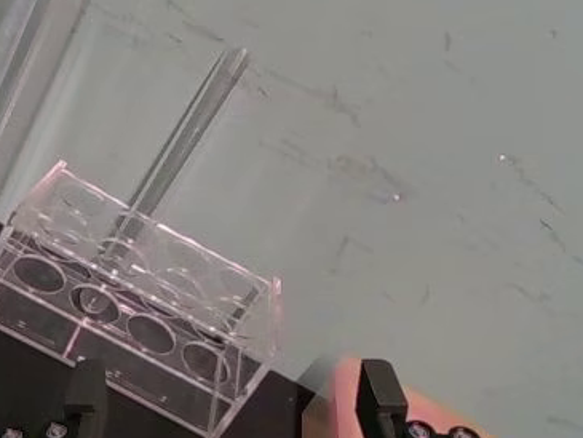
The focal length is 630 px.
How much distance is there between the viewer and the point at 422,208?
0.393 m

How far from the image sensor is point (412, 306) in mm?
422

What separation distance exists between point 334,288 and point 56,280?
0.175m

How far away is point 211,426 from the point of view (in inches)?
13.96

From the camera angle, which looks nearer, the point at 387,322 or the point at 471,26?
the point at 471,26

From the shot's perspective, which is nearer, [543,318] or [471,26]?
[471,26]

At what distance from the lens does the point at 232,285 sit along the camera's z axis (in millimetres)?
411

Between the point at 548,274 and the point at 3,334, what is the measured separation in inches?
12.70

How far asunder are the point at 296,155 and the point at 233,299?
0.105 meters

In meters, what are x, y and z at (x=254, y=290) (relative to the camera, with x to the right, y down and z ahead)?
(-0.024, 0.046, 0.411)

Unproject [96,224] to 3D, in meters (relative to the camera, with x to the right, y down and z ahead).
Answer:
(-0.122, 0.004, 0.383)

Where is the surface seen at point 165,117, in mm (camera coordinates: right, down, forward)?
(-75, -61, 368)

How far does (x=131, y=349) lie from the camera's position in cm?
35.6

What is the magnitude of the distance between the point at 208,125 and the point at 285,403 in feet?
0.614

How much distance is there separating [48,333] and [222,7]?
0.671ft

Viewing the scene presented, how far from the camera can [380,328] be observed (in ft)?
1.408

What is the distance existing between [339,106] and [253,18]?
70 mm

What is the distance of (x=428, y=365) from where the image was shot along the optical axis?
441 mm

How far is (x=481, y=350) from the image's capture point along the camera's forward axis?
1.433ft

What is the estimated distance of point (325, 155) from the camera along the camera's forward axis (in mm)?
379
